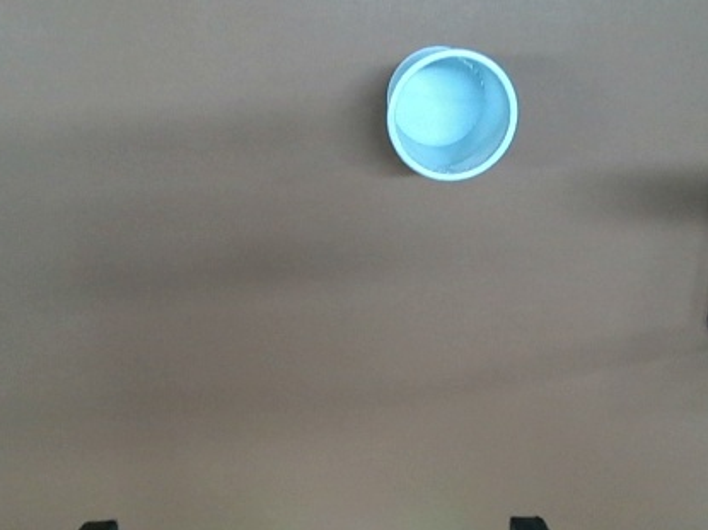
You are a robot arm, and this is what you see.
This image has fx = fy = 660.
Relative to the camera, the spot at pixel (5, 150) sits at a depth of 56.6 cm.
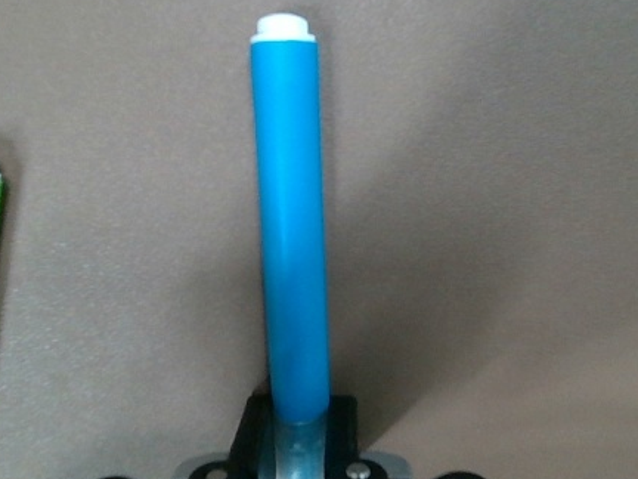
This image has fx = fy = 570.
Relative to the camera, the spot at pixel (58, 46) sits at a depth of 13.6 cm.
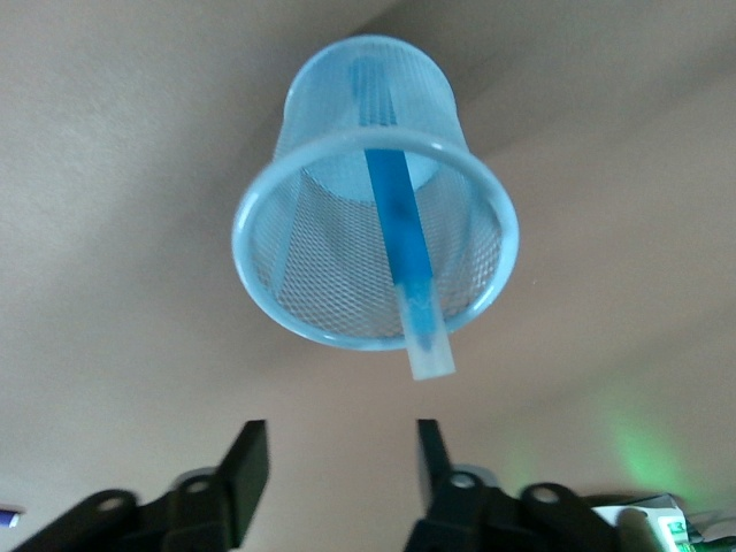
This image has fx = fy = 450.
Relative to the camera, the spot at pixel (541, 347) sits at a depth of 32.2 cm.
